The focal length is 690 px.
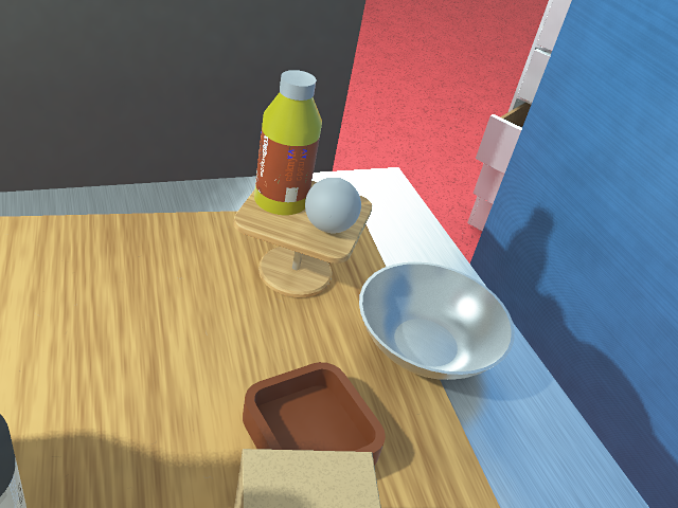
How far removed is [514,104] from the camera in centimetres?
172.5

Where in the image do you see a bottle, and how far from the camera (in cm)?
(288,146), 59.4 cm

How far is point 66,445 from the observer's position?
1.664ft

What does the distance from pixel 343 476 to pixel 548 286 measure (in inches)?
22.58

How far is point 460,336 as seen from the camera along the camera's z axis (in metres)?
0.668

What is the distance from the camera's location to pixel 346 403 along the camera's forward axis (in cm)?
57.0

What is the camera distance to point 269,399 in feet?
1.858

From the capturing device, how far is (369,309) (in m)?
0.643

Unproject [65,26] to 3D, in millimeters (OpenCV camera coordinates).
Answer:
(-344, -285, 845)

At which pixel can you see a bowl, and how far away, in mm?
(435, 320), 679 mm

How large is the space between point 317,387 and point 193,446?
0.387 feet

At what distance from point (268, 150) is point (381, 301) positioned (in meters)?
0.182

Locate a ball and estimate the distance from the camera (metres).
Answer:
(333, 204), 0.597 metres

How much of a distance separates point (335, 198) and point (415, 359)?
16.7 cm

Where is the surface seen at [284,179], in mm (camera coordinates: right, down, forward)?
(-49, -67, 615)

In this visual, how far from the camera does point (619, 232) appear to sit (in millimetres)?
808

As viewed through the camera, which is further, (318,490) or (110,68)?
(110,68)

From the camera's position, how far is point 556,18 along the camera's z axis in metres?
1.563
